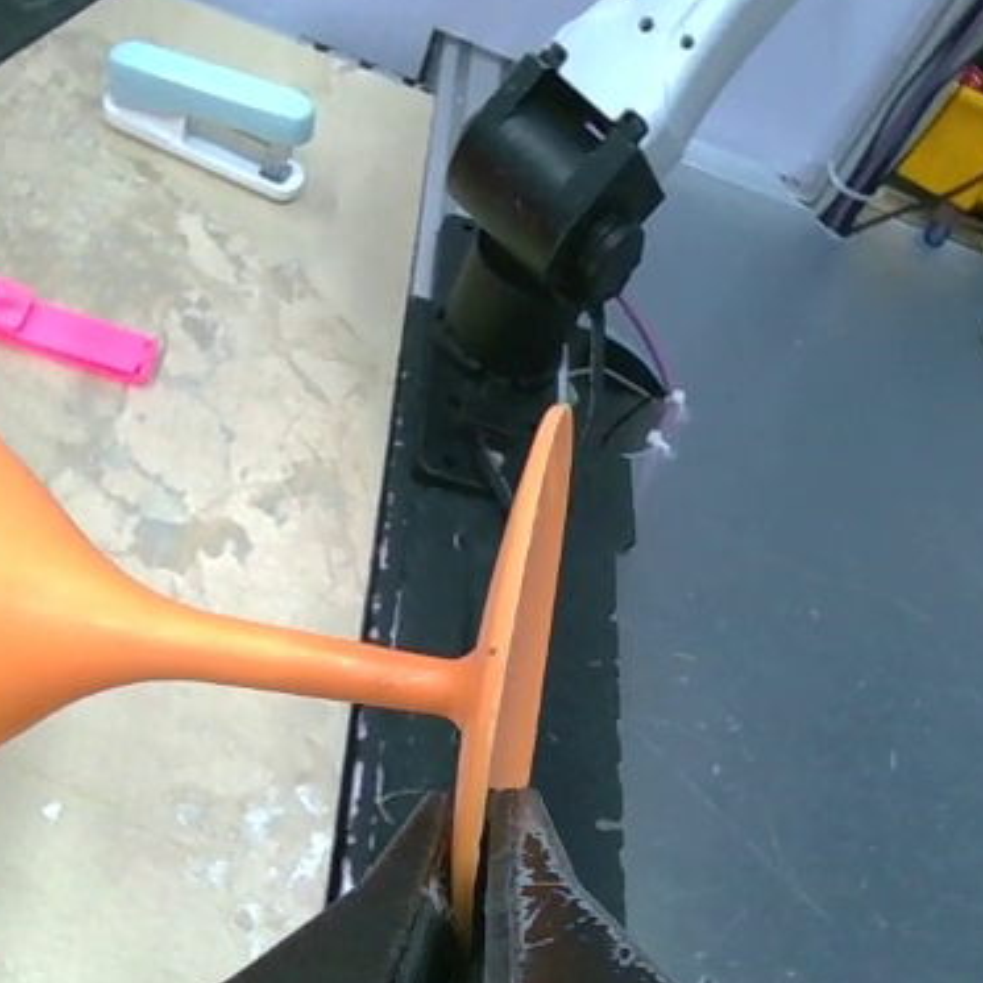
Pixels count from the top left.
If you measured the stapler @ (193, 106) with a tape, what would you get along its longest side? (in inches) The overall length of the stapler @ (193, 106) works out to 3.8 inches.
Quick one: is the stapler @ (193, 106) under 3 inches wide? yes
